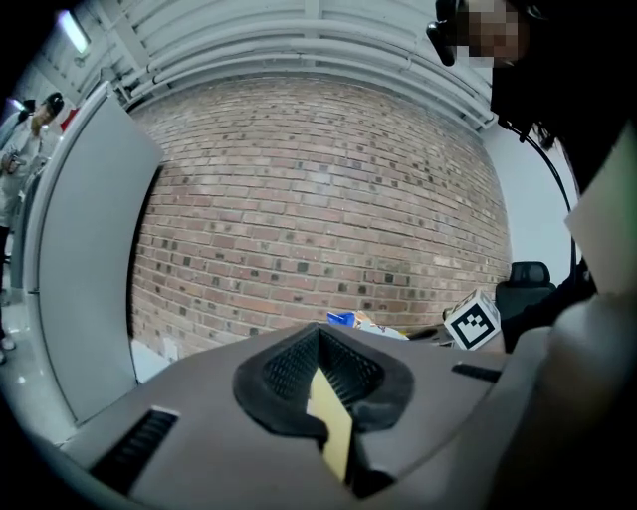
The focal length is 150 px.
If I'm looking through this camera, how far away is the spot at (235,176)? [m] Round it. Answer in JSON. Answer: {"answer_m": 0.63}
Estimate depth: the spot at (364,278). [m] Round it. Answer in JSON. Answer: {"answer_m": 0.61}
I'd like the distance from the camera to the spot at (280,315). [m] Round it. Answer in JSON. Answer: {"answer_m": 0.57}
Range to the spot at (314,280)? [m] Round it. Answer in JSON. Answer: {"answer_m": 0.60}
What's the length of the vector from the spot at (235,176) to the spot at (281,343)? [m] Round it. Answer in JSON. Answer: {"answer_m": 0.79}
depth of the spot at (281,343)
[m] Round it. Answer in JSON. Answer: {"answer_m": 0.07}
Which is farther away in this picture, the spot at (240,127) or the spot at (197,282)? Answer in JSON. Answer: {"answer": "spot at (240,127)"}
